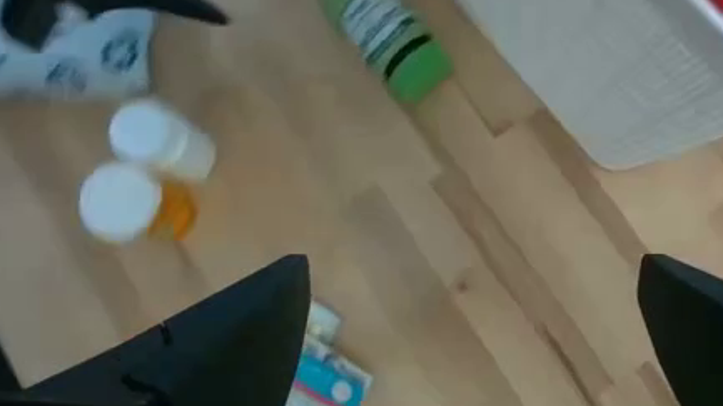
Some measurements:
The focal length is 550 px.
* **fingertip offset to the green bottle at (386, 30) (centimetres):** left 4, then up 3, then forward 26
